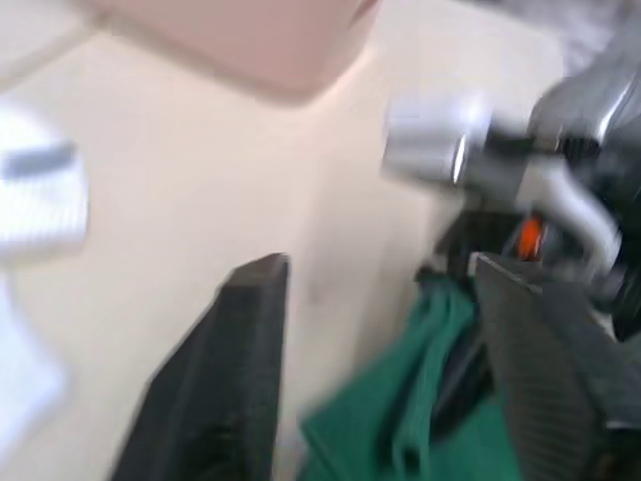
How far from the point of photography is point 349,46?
1.250 ft

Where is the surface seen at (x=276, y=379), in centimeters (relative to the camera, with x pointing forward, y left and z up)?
(8.0, 0.7, -2.1)

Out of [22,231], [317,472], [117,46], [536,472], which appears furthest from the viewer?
[117,46]

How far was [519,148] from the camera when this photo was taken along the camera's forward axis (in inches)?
7.82

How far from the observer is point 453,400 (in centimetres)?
17.8

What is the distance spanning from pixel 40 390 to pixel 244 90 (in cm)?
23.3

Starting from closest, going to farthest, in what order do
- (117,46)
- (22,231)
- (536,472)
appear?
(536,472)
(22,231)
(117,46)

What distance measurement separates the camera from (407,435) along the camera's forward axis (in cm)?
15.9

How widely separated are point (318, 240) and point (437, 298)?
0.317ft

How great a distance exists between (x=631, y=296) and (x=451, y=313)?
75 millimetres

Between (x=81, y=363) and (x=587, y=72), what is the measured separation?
0.835 ft

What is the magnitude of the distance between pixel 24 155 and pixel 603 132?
10.78 inches

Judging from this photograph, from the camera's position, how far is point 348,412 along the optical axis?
0.168 meters

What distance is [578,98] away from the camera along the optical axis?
0.705 ft

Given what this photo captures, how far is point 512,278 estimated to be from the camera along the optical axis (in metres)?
0.082

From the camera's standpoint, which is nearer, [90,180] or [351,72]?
[90,180]

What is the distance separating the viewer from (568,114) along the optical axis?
0.687ft

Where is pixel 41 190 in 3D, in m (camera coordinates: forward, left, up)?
(0.246, 0.135, 0.024)

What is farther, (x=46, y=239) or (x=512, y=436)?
(x=46, y=239)

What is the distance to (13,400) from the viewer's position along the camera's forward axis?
0.610ft

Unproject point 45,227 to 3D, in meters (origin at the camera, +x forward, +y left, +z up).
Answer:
(0.232, 0.125, 0.006)

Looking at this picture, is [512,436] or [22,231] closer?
[512,436]

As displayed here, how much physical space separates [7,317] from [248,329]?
0.589 feet
